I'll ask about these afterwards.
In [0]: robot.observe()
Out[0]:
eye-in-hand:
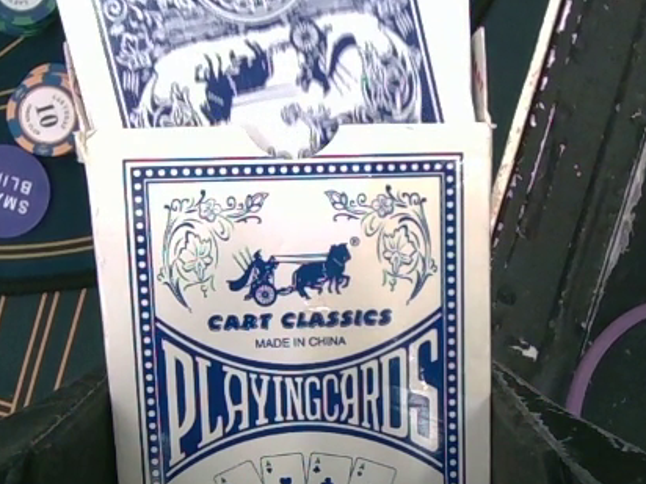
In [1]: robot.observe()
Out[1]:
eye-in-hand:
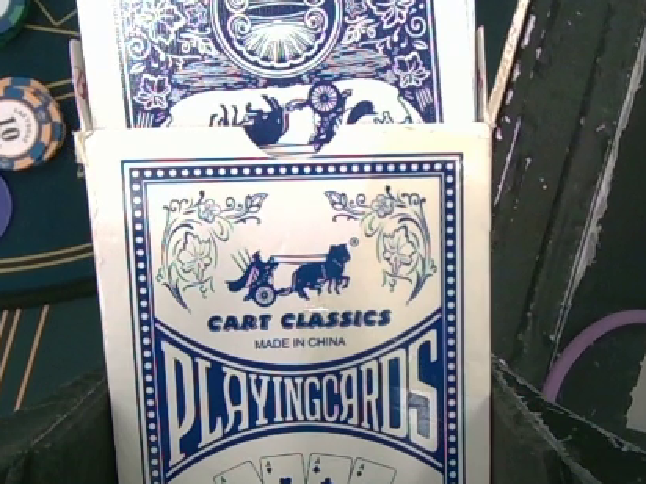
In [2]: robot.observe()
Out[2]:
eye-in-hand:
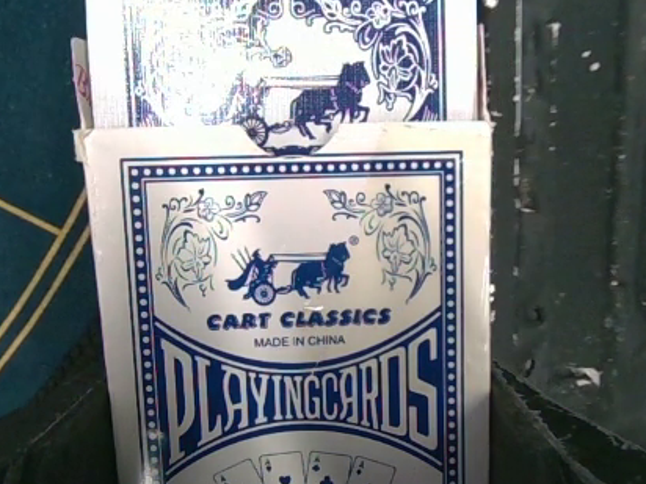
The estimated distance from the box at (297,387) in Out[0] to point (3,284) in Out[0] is 291 mm.
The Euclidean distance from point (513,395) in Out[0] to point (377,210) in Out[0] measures 38 mm.
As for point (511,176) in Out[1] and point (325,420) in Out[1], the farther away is point (511,176) in Out[1].
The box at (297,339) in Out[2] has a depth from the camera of 98 mm.
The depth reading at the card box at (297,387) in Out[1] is 110 mm.
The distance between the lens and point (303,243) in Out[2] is 97 mm.
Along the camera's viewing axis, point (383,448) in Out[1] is 88 mm out.
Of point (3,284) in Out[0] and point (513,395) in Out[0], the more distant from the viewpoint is point (3,284) in Out[0].
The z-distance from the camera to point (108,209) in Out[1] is 107 mm.
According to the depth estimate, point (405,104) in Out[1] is 110 mm from the camera.
